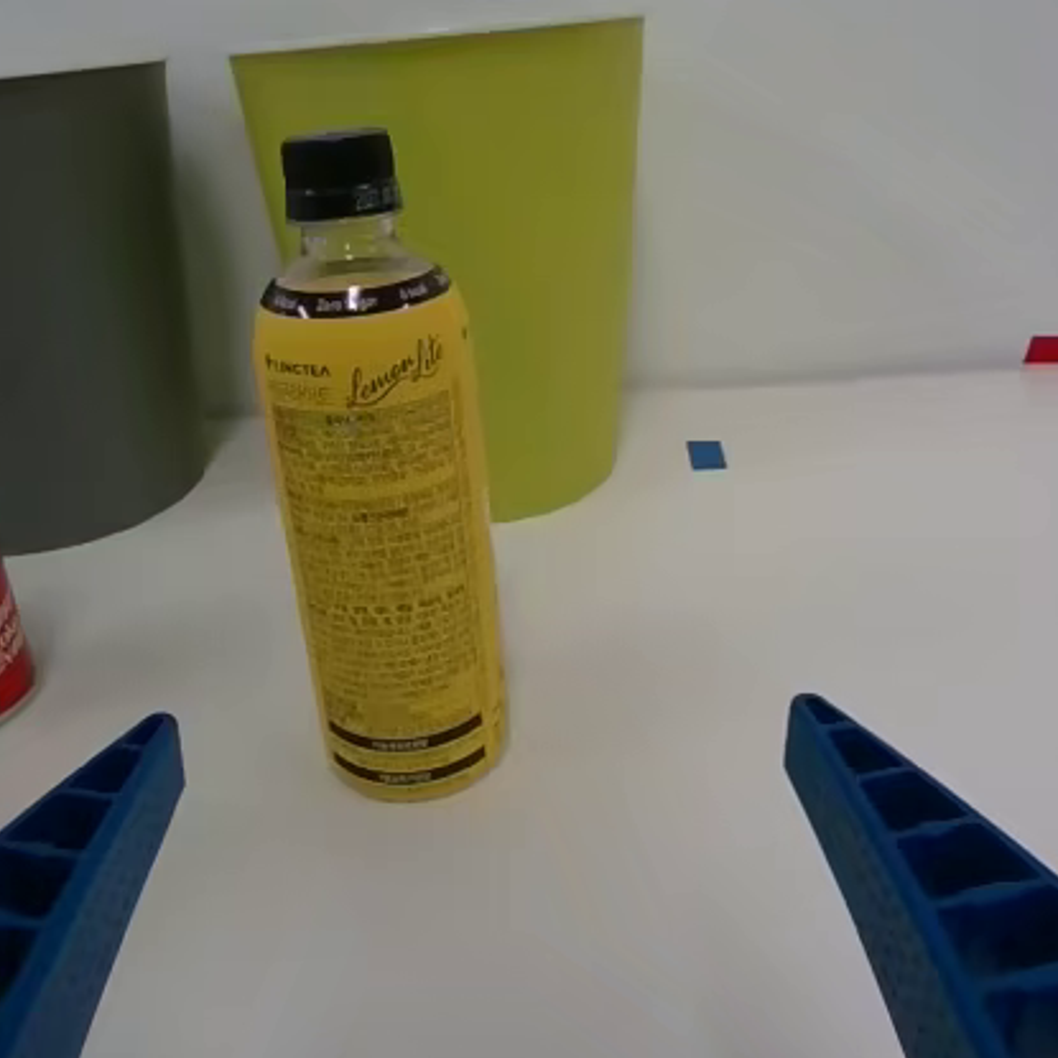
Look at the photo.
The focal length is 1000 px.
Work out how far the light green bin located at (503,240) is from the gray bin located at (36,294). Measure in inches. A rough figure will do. 9 in
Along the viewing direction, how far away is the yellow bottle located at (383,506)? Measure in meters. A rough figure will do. 0.28 m
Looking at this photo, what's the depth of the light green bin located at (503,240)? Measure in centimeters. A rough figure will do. 44 cm
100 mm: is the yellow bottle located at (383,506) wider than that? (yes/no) no
